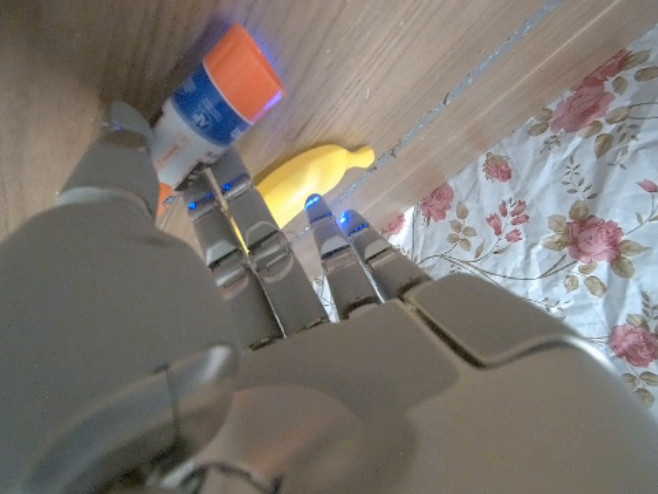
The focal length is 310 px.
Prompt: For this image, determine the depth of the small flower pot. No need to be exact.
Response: not in this picture

Prompt: depth from camera for the banana
No need to be exact.
Response: 214 millimeters

